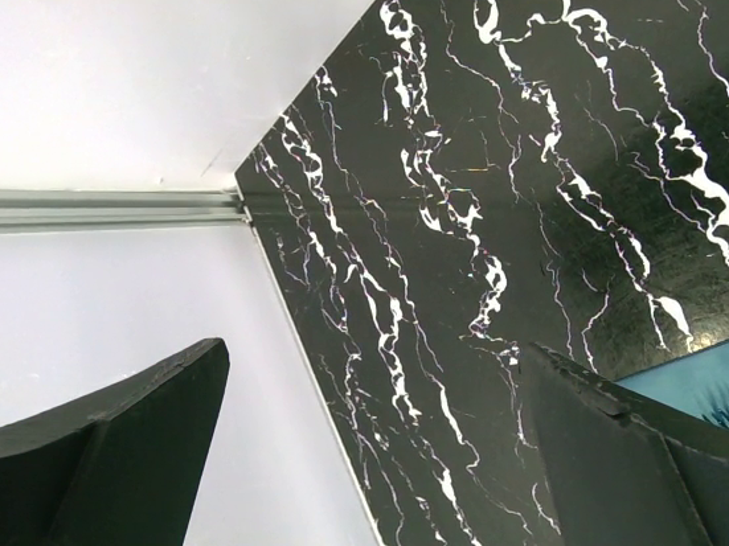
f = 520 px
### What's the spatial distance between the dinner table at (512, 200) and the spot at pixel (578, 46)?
0.110 metres

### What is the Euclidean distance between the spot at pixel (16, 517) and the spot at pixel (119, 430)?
0.025 metres

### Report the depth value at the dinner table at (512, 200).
0.382 metres

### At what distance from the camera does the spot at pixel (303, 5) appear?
0.423 metres

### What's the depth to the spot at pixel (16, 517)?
0.065 metres

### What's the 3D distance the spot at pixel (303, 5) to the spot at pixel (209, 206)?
0.279 metres

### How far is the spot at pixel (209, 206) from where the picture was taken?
0.624 metres

